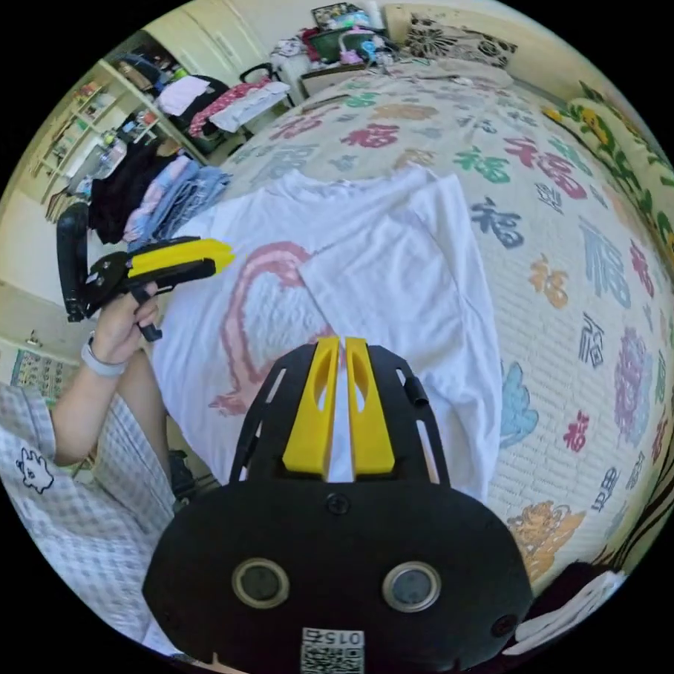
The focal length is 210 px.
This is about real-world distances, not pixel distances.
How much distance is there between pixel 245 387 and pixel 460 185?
14.87 inches

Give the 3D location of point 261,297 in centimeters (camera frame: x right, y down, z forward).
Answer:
(-9.5, -5.0, 25.0)

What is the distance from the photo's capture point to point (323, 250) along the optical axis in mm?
239

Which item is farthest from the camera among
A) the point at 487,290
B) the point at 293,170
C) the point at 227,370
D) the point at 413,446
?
the point at 293,170

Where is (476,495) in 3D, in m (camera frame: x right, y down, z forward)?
(0.132, 0.149, 0.135)

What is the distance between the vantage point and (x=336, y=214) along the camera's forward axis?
0.813ft

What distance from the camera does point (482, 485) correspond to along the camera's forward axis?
0.135 metres

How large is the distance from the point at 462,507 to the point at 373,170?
374mm

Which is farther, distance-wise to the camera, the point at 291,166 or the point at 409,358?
the point at 291,166

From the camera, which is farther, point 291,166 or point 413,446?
point 291,166

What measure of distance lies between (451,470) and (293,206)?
38.3 cm

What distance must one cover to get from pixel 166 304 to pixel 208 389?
22.8cm

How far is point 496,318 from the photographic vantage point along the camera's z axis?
0.167m

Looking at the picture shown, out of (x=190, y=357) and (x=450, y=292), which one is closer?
(x=450, y=292)

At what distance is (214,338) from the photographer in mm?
261

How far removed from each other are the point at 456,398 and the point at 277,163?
1.678ft

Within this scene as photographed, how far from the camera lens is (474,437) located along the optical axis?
15.0 centimetres

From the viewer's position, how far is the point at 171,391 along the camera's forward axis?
271 millimetres

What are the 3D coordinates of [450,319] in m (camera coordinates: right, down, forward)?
(0.108, -0.017, 0.179)

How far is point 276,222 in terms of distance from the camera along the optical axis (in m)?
0.280

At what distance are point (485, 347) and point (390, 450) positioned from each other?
16.2 centimetres

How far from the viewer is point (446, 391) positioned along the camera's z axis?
0.168 m

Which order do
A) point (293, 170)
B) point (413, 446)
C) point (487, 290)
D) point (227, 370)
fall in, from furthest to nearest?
point (293, 170) > point (227, 370) > point (487, 290) > point (413, 446)
